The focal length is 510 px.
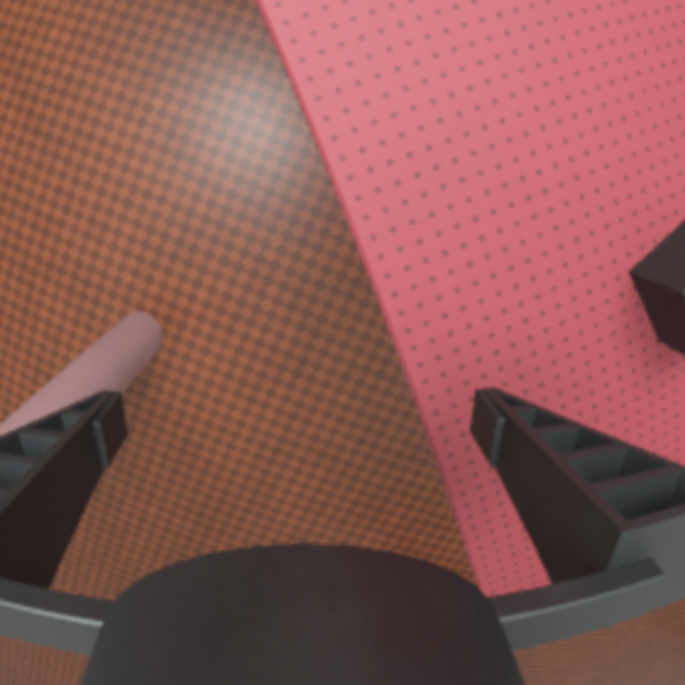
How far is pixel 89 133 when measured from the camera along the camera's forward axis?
80.0 centimetres

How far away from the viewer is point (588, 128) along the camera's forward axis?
0.20m

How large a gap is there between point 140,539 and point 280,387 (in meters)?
0.55

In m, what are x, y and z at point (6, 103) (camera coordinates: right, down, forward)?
(-0.661, -0.449, 0.763)

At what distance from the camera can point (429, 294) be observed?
0.723 feet

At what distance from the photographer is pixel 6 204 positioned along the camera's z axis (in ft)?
2.73

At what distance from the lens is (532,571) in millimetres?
285

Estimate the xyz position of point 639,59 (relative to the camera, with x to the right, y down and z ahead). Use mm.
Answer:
(147, -127, 188)

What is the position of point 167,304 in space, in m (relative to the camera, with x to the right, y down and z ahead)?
(-0.329, -0.067, 0.919)

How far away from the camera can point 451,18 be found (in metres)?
0.18

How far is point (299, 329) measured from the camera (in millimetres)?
949

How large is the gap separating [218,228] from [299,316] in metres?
0.22

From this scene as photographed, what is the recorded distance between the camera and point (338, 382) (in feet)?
3.25

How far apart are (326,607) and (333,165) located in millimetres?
182

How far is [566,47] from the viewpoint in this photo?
18.6cm
